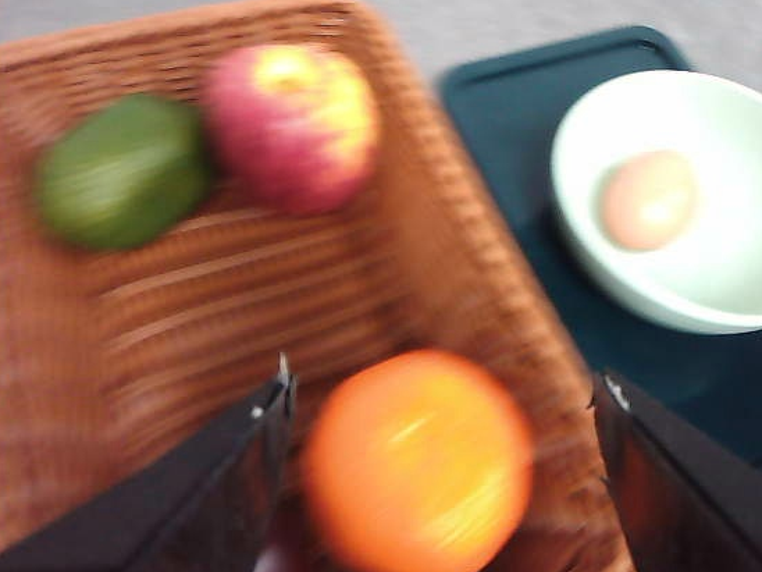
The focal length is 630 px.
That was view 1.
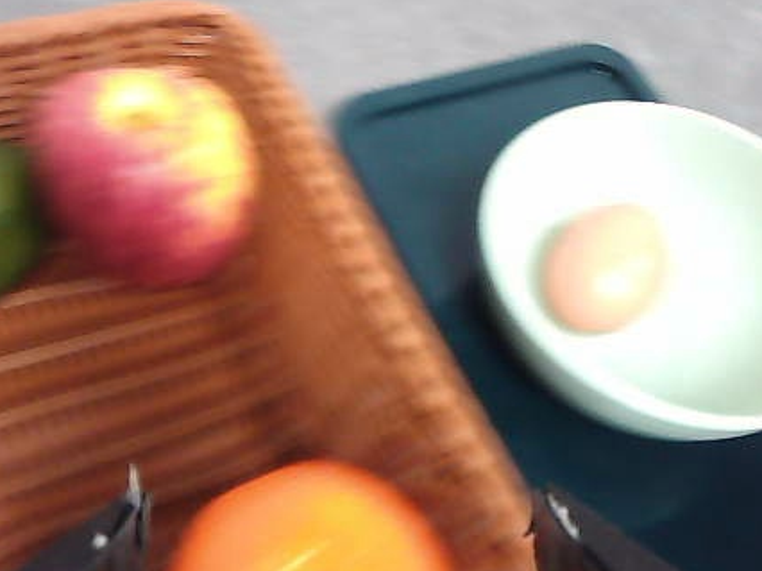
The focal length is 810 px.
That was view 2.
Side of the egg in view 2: right.
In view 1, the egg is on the right.
